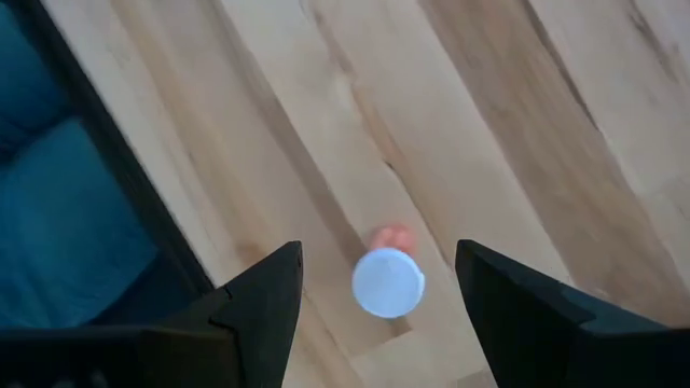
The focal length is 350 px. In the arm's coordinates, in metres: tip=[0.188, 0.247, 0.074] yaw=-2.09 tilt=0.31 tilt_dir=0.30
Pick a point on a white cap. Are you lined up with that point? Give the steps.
White cap: at (386, 276)
Going straight down, the gripper lands at: (406, 208)
Gap right in the picture ≈ -0.003 m
Gap up in the picture ≈ -0.017 m
Picture right, in the arm's axes = (cos(yaw), sin(yaw)) = (cos(-2.09), sin(-2.09)) = (-0.496, -0.868)
Picture up, in the arm's axes = (-sin(yaw), cos(yaw)) = (0.868, -0.496)
Move = gap right × picture right + gap up × picture up = -0.003 × (-0.496, -0.868) + (-0.017) × (0.868, -0.496) = (-0.013, 0.011) m
New position = tip + move = (0.188, 0.247) + (-0.013, 0.011) = (0.175, 0.258) m
Distance to move = √((-0.013)² + 0.011²) = 0.017 m
Lined up (within 0.02 m)? 0.017 < 0.02, so yes
